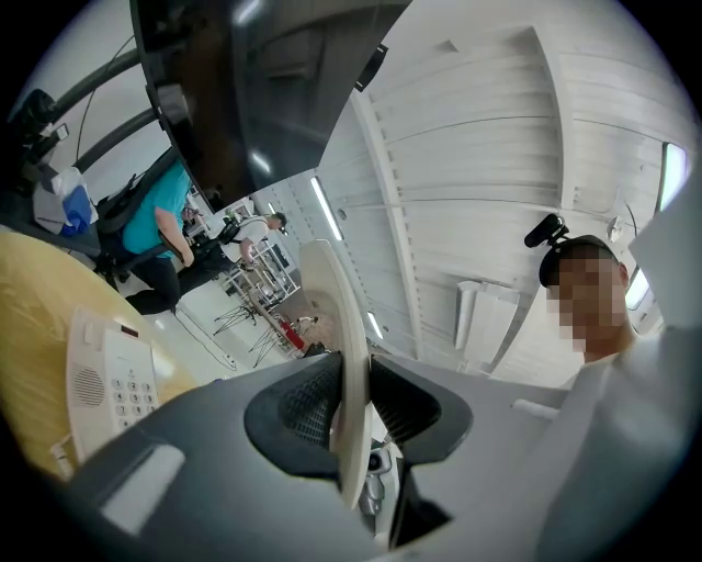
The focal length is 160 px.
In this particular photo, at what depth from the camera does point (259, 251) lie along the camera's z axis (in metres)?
4.32

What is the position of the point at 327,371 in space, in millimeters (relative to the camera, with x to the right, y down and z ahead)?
(-14, 54, 84)

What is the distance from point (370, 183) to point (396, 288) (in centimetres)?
202.6

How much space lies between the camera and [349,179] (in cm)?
246.5

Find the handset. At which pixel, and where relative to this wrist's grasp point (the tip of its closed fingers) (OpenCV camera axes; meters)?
(354, 379), offset (-0.007, 0.014, -0.013)

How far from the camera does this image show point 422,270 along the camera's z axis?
2504 millimetres

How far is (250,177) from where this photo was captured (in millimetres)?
660

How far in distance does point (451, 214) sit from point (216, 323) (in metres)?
3.71

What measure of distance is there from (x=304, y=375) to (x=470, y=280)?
247.5 cm

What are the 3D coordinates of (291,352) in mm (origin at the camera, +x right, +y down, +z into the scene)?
(-1865, 2359, 4538)

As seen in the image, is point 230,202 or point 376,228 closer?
point 230,202

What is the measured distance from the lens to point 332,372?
0.295ft

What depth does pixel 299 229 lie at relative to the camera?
5.00m

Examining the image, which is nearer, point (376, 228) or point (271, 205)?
point (376, 228)

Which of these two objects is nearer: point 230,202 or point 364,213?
point 230,202

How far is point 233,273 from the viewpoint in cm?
388.6

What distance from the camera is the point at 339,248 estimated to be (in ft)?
12.66

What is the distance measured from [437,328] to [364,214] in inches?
103.25
